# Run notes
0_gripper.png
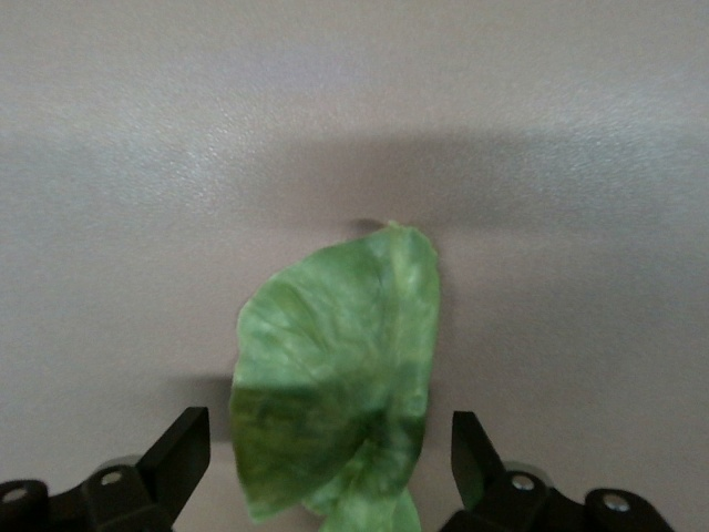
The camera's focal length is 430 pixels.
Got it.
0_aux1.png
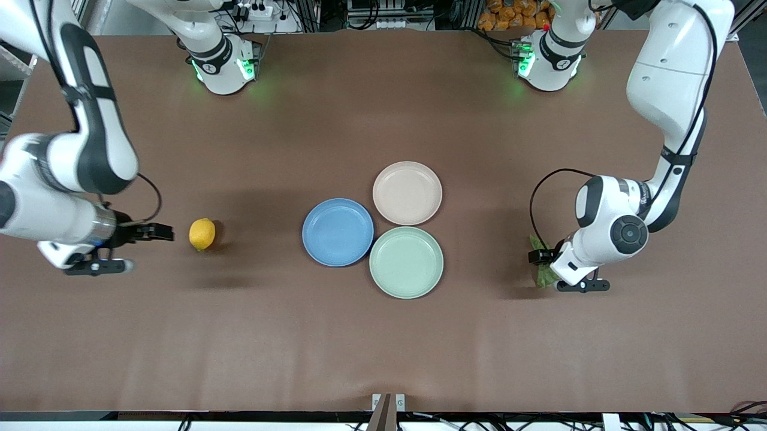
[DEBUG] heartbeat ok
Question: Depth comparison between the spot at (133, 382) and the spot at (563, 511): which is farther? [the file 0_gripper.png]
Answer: the spot at (133, 382)

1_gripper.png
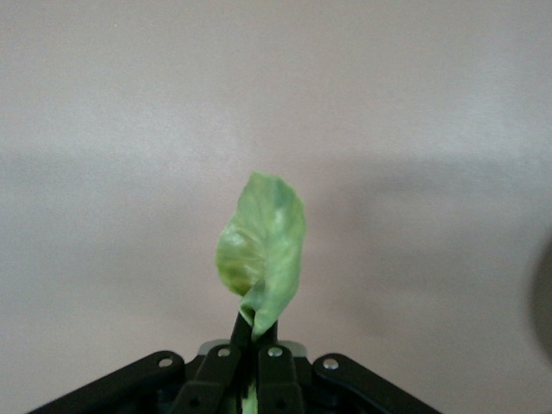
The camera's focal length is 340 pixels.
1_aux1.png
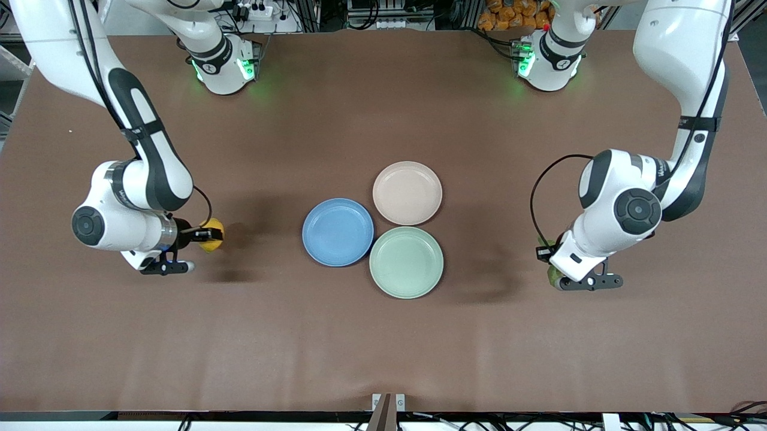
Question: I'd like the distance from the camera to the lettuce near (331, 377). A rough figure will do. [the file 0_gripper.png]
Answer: approximately 138 millimeters

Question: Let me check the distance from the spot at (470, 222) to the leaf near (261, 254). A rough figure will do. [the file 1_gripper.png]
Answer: approximately 222 millimeters

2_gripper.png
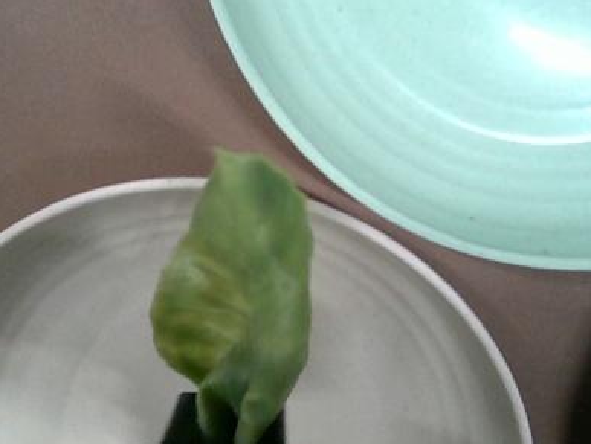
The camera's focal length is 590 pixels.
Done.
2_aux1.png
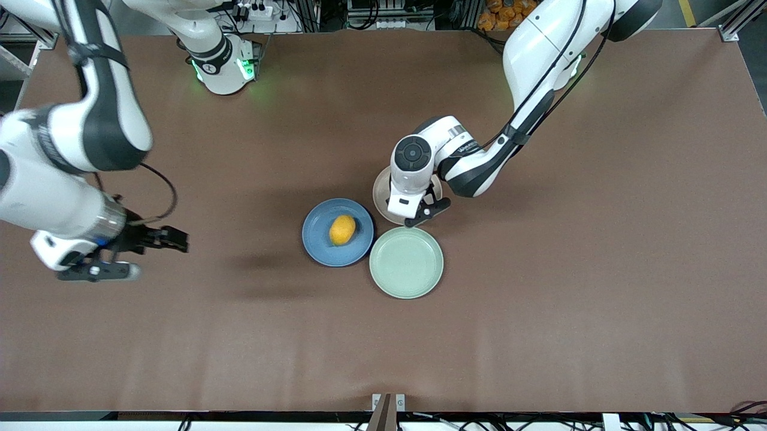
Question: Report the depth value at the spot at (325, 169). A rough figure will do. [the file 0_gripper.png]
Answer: approximately 141 millimeters

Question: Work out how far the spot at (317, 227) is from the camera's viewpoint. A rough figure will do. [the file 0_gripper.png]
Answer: approximately 146 millimeters

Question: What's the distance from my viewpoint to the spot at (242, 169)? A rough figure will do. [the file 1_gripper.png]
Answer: approximately 284 millimeters

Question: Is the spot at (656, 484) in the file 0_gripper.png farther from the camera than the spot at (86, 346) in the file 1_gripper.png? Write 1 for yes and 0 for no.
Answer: 0

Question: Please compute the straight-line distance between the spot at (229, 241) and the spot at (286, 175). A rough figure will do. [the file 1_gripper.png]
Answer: approximately 143 millimeters

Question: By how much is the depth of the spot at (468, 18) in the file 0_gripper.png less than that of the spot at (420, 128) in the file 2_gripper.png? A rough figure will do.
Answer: 27 millimeters

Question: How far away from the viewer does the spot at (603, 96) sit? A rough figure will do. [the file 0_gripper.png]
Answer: approximately 137 millimeters

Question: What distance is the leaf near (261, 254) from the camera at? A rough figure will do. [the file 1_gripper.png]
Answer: approximately 145 millimeters

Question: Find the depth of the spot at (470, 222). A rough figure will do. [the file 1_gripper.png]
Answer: approximately 285 millimeters

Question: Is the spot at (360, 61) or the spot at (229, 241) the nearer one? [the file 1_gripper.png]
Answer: the spot at (229, 241)

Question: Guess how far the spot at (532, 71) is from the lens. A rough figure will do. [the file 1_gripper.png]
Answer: approximately 265 millimeters

